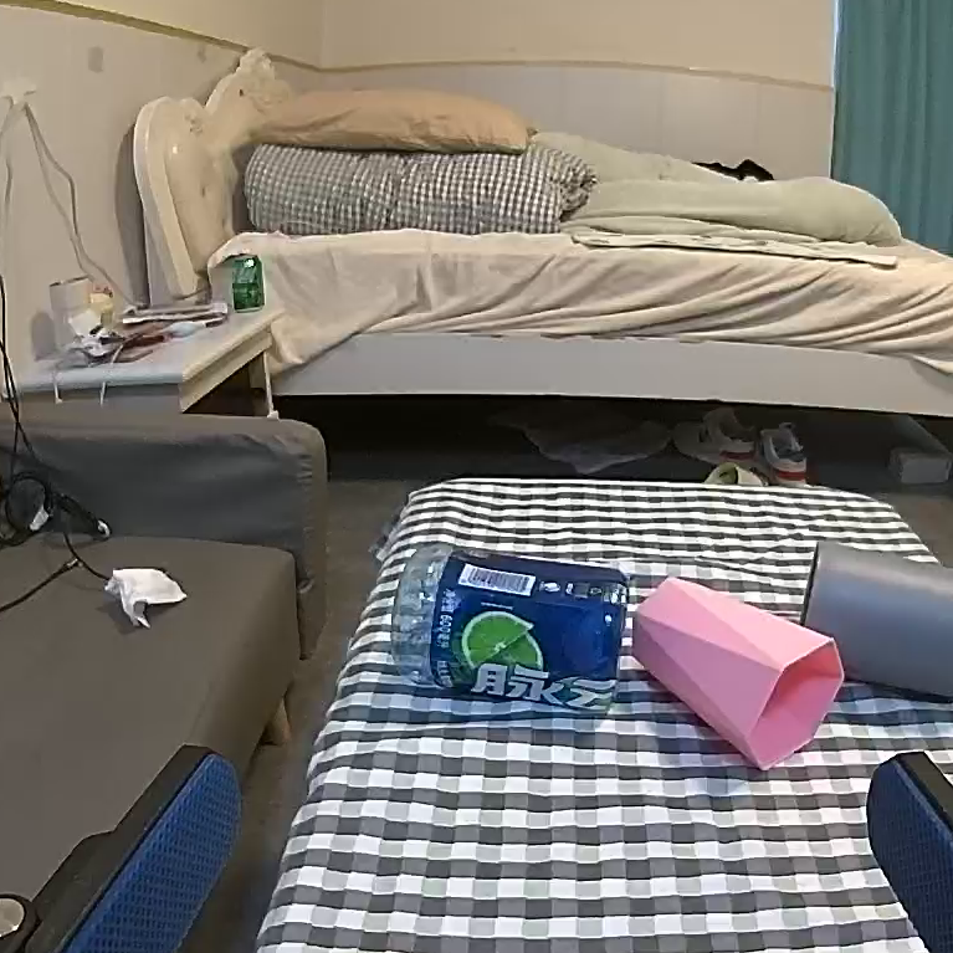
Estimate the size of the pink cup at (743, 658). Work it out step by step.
Physical size ≈ 10.7 cm
Opposite edges: (660, 586), (818, 724)
Size in the image = √((818 − 660)² + (724 − 586)²) = 210 px
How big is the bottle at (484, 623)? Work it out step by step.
Physical size ≈ 10.9 cm
Opposite edges: (393, 611), (622, 642)
Size in the image = √((622 − 393)² + (642 − 611)²) = 231 px
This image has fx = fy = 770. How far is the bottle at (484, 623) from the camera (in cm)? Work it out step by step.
Depth = focal length × physical size / size in the image = 770 × 10.9 / 231 = 36.3 cm
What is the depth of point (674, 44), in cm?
259.5
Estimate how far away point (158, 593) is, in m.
0.77
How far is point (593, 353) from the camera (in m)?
1.62
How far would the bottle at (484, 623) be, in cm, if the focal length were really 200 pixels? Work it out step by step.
Depth = focal length × physical size / size in the image = 200 × 10.9 / 231 = 9.4 cm
